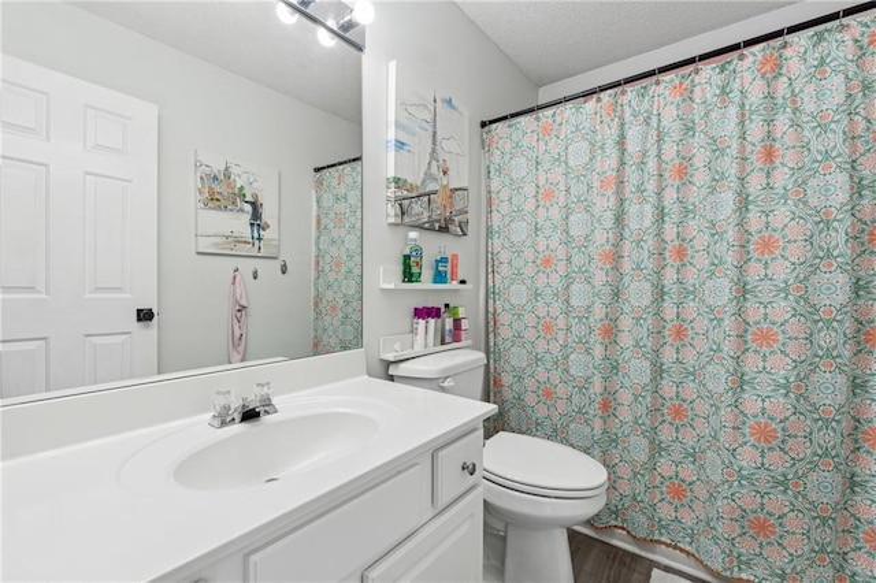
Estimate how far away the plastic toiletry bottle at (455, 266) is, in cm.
177.4
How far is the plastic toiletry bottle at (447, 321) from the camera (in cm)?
174.1
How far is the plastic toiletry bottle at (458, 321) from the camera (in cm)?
177.8
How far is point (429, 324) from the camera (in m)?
1.62
